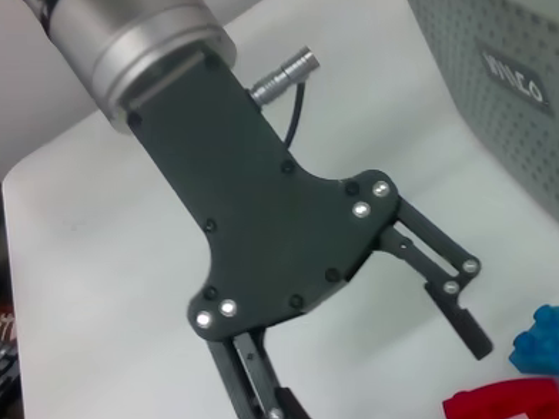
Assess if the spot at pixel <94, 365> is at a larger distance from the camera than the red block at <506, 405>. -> yes
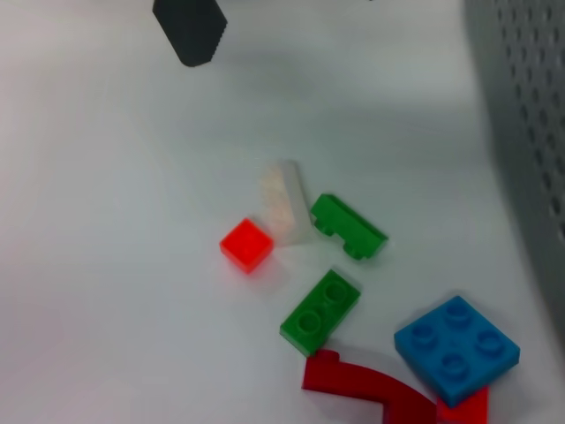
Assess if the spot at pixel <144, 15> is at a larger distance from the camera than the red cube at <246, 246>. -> yes
